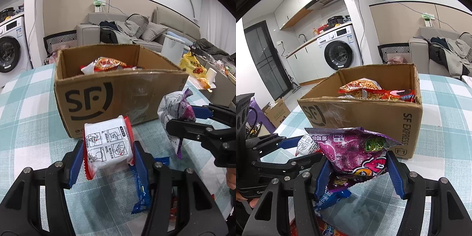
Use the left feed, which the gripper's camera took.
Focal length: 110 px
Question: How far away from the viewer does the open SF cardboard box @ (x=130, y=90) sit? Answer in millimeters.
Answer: 154mm

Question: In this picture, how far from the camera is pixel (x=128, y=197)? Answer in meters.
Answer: 0.145m

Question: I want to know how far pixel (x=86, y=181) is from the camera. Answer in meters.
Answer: 0.155m

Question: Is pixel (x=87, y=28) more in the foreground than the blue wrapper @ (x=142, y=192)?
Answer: no

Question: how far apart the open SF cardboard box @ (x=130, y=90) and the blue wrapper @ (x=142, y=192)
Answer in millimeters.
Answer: 147mm

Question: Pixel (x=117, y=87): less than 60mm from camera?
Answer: no

